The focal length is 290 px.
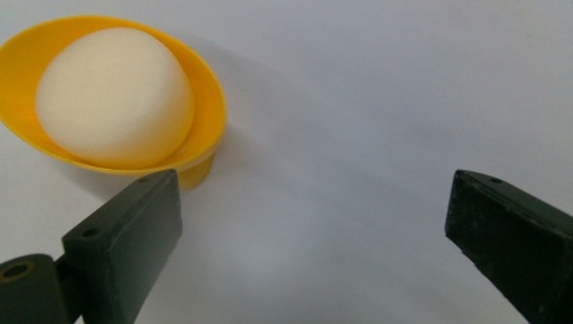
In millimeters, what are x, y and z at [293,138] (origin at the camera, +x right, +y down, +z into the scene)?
(5, -15, 184)

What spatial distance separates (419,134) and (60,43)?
212 millimetres

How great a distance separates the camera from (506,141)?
17.4cm

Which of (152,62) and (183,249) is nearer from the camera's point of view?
(152,62)

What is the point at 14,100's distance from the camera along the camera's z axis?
0.485 ft

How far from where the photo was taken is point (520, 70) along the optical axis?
0.612 feet

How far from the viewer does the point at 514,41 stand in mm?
193

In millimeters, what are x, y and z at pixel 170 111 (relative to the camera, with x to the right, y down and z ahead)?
(-52, -23, 132)

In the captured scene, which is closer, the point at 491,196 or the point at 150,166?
the point at 491,196

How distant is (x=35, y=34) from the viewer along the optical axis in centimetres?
15.5

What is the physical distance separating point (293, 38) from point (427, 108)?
10.2cm

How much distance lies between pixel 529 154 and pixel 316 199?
12.7 cm

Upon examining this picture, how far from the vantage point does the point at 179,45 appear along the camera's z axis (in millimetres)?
148

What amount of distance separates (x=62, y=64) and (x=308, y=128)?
0.129 m

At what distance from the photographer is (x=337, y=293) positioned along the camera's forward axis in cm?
15.5

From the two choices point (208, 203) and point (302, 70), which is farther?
point (302, 70)

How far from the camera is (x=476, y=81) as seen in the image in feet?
0.612

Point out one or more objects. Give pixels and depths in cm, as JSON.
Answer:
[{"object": "bowl", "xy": [203, 101], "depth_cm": 14.4}, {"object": "ball", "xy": [111, 97], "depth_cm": 12.7}]
